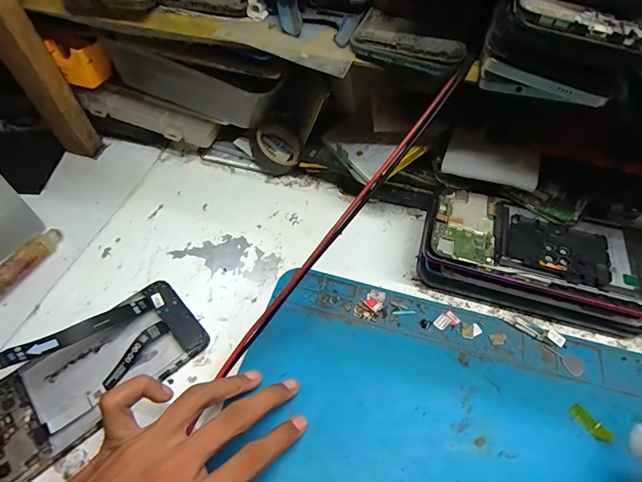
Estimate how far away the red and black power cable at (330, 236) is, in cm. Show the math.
Opposite edges: (474, 56), (216, 380)
Actual size ≈ 27.8 cm
Apparent size = sqrt((474 - 216)^2 + (380 - 56)^2) = 414 px
Focal length ≈ 390 px
Distance from the camera = focal length * actual size / apparent size = 390 * 27.8 / 414 = 26.2 cm
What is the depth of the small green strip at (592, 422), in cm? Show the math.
Opposite edges: (571, 405), (609, 442)
Actual size ≈ 3.5 cm
Apparent size = sqrt((609 - 571)^2 + (442 - 405)^2) = 53 px
Distance from the camera = focal length * actual size / apparent size = 390 * 3.5 / 53 = 25.8 cm
